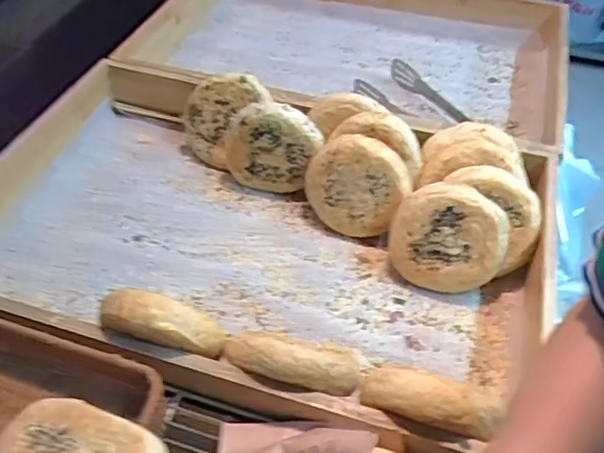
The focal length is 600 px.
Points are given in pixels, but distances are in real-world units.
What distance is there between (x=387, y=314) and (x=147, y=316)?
0.848ft

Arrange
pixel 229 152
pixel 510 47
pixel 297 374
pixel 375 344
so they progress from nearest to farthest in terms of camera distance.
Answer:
pixel 297 374
pixel 375 344
pixel 229 152
pixel 510 47

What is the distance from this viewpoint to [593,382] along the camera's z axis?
1.122 feet

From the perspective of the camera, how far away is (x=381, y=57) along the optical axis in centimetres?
104.1

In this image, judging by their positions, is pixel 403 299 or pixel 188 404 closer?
pixel 188 404

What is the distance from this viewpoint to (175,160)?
81.9 centimetres

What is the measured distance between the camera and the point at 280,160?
28.69 inches

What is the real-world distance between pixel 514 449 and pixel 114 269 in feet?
1.572

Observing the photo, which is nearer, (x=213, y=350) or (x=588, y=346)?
(x=588, y=346)

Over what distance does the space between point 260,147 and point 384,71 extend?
0.362 m

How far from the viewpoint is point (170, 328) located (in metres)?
0.493

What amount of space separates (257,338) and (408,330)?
19.4 centimetres

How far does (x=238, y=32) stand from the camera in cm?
111.5

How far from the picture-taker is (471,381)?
580 millimetres

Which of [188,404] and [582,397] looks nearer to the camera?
[582,397]

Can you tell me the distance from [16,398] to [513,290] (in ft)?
1.631

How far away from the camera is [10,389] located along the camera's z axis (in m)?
0.515

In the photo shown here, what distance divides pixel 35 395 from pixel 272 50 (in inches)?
29.23

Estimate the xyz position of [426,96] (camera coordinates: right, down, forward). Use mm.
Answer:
(190, -198, 914)

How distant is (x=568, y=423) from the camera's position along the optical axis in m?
0.334

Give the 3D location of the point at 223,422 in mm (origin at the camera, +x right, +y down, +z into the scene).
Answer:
(-66, 163, 500)

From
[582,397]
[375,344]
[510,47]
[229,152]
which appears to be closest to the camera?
[582,397]

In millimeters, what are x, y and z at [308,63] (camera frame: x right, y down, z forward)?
(12, -281, 1031)
